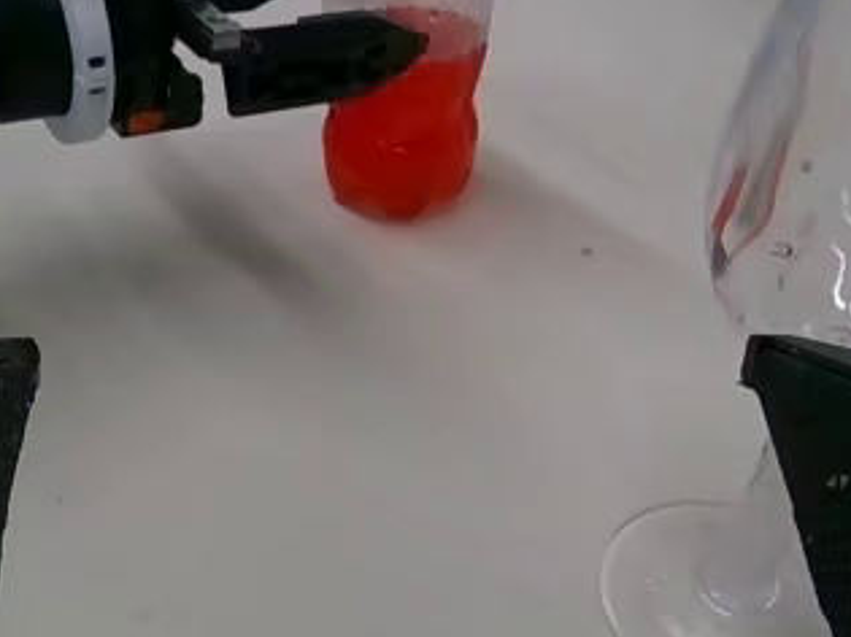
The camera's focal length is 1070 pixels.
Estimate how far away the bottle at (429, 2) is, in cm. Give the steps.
True size ≈ 5.7 cm
Edge pixels: (325, 2), (490, 2)
Size in the image = 490 - 325 = 165 px
Distance from the camera = focal length · true size / size in the image = 1070 · 5.7 / 165 = 37.0 cm
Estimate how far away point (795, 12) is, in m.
0.18
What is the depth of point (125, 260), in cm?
38.6
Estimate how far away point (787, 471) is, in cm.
9.8
